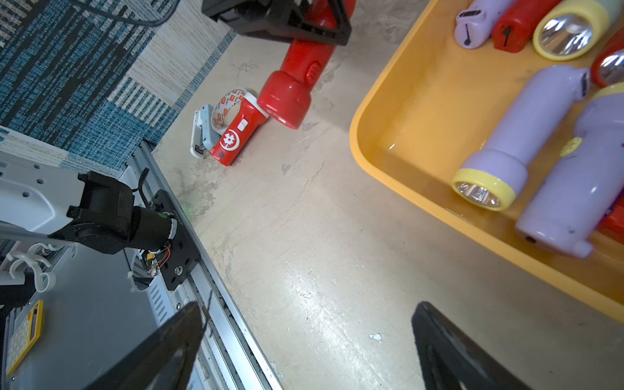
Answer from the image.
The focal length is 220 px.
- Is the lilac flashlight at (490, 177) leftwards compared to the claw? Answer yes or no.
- no
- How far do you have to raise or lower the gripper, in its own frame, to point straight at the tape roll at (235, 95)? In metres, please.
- The gripper's vertical error to the tape roll at (235, 95), expressed in its own frame, is 0.06 metres up.
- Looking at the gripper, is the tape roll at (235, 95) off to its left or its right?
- It's left for the tape roll at (235, 95).
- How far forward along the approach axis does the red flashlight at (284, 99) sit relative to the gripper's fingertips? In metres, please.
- About 0.14 metres, forward only.
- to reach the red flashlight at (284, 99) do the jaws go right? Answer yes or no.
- no
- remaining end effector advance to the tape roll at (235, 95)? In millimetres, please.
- 386 millimetres forward.
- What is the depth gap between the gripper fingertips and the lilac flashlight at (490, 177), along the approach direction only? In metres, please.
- Close to 0.11 metres.
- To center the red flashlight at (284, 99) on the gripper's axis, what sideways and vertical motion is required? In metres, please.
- It's 0.02 metres left and 0.07 metres up in the gripper's frame.
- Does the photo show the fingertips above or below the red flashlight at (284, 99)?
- In the photo, the fingertips are below the red flashlight at (284, 99).
